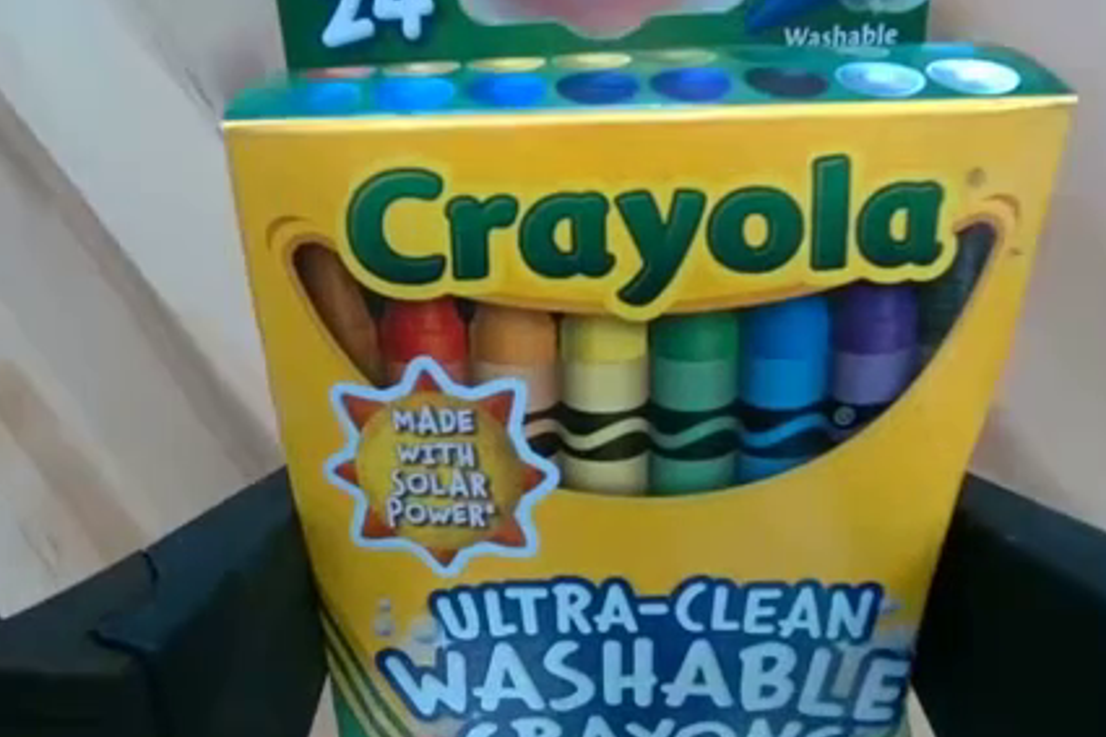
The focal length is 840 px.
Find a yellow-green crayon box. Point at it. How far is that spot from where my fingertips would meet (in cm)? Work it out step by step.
Where the fingertips would meet: pixel (608, 476), depth ≈ 10.9 cm
Yellow-green crayon box: pixel (638, 266), depth ≈ 6.9 cm
Ahead = object depth - fingertip depth = 6.9 - 10.9 = -4.0 cm
Right of the fingertips ≈ -0.1 cm
Down from the fingertips ≈ -2.4 cm
Total distance = √(ahead² + right² + down²) = √((-4.0)² + (-0.1)² + (-2.4)²) = 4.7 cm
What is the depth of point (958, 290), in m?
0.07
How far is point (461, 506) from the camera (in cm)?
7.7
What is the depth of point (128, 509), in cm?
21.1
